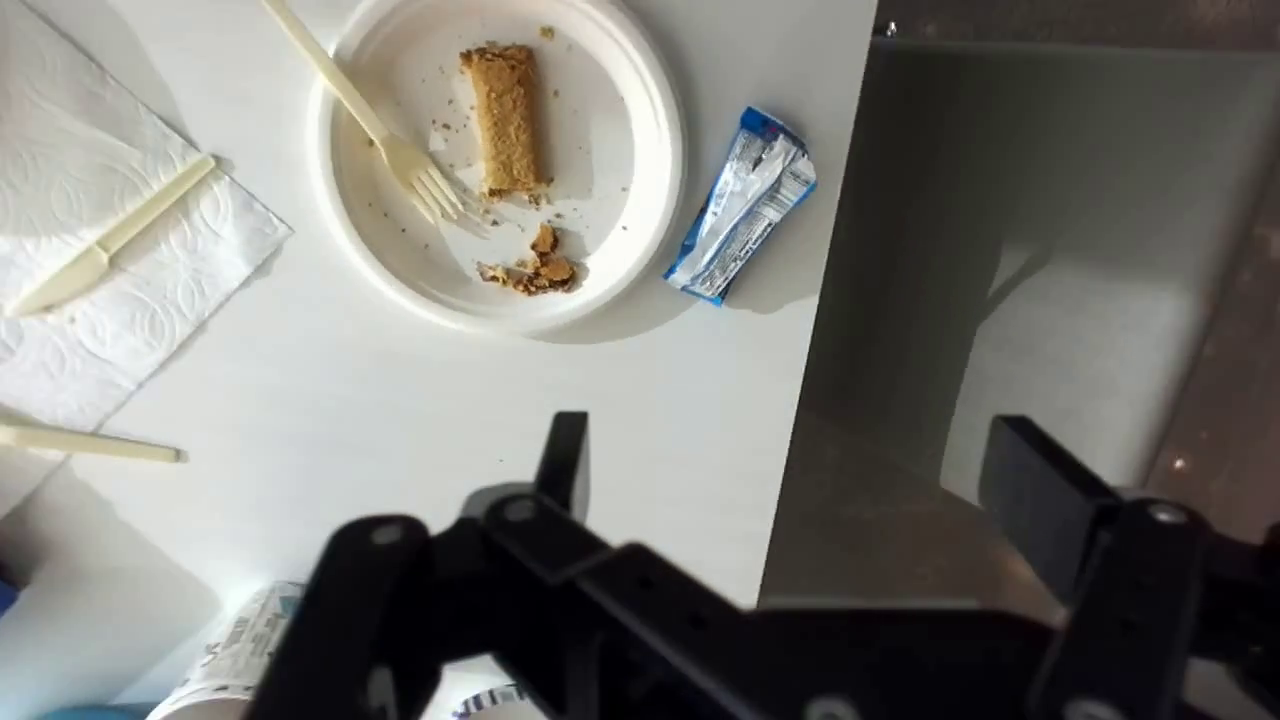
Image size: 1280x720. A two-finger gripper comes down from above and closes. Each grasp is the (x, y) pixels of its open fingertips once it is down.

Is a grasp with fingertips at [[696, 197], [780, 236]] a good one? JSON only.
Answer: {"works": true}

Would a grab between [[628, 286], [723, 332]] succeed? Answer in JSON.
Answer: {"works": false, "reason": "misses"}

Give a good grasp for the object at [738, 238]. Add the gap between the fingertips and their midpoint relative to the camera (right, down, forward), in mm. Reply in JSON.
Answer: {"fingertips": [[698, 178], [797, 235]], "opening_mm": 78, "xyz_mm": [66, -99, 468]}

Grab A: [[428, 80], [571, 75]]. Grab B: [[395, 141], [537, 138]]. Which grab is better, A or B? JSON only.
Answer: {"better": "A", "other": "blocked"}

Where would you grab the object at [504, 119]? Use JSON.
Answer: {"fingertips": [[460, 124], [555, 113]]}

